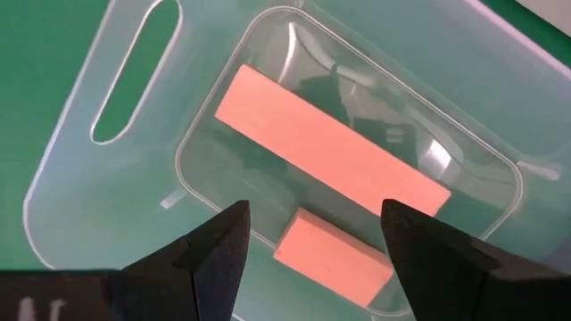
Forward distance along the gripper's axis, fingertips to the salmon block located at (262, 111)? 4.2 cm forward.
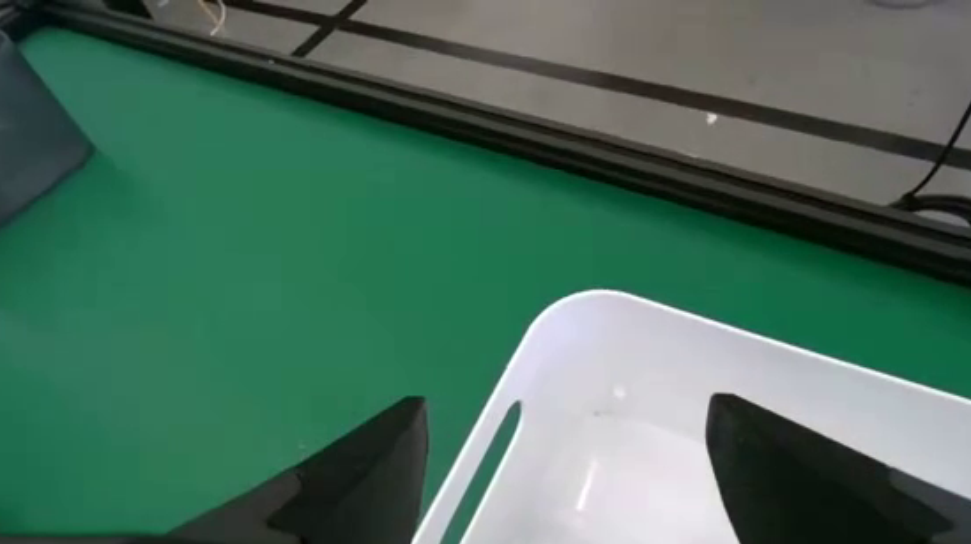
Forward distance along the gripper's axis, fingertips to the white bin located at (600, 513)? 8.5 cm forward.
